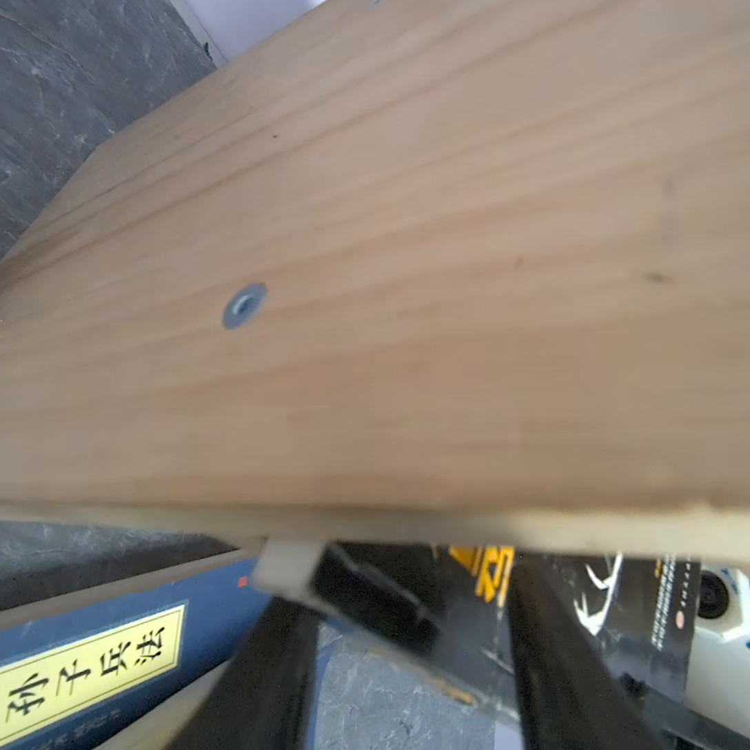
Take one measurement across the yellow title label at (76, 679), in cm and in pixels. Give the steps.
True span: about 3.1 cm
Endpoints: (61, 646), (88, 705)
Span in the image = sqrt((88 - 61)^2 + (705 - 646)^2) = 65 px
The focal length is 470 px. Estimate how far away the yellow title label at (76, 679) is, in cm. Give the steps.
Distance = focal length * true span / span in the image = 470 * 3.1 / 65 = 22.4 cm
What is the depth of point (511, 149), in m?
0.077
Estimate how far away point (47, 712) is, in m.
0.205
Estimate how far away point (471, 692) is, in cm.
8.7
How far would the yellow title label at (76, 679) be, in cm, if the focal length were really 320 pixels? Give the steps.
Distance = focal length * true span / span in the image = 320 * 3.1 / 65 = 15.3 cm
